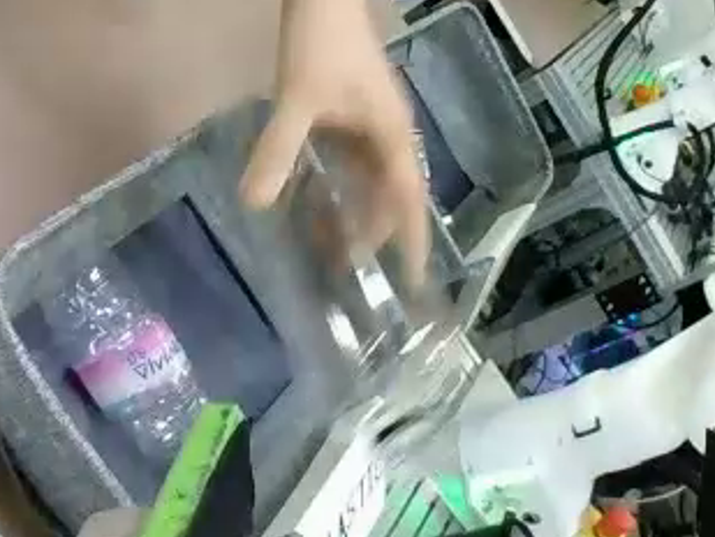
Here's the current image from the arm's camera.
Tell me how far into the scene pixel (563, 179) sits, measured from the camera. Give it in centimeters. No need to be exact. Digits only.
190

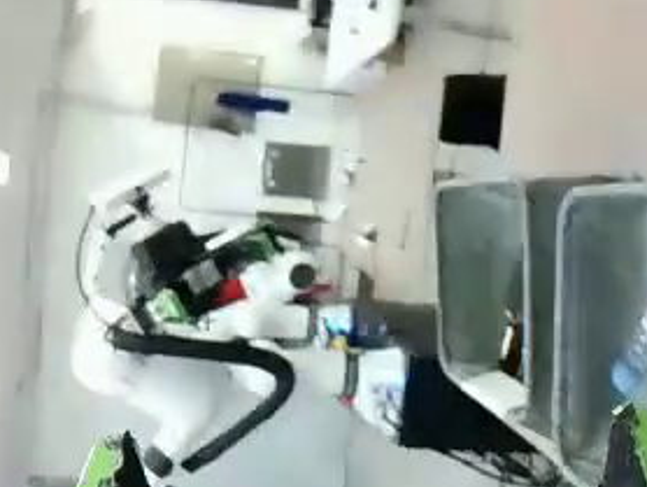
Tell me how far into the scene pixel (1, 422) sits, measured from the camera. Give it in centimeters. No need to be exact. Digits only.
476

